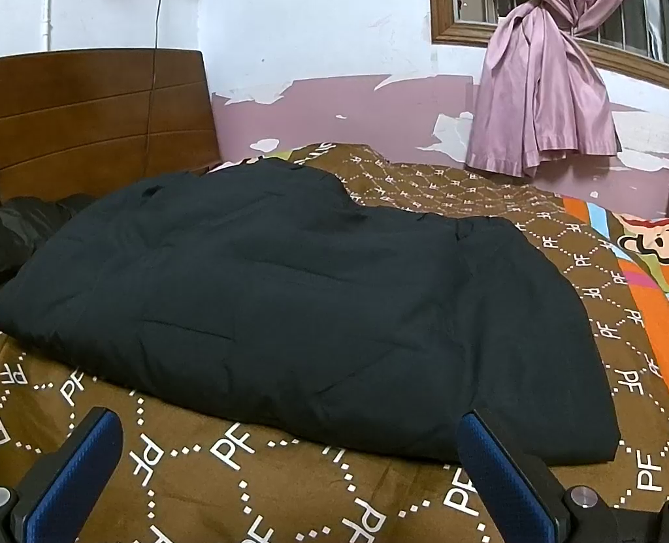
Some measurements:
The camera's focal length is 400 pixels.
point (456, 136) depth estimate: 124cm
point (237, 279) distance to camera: 26cm
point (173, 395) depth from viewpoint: 26cm
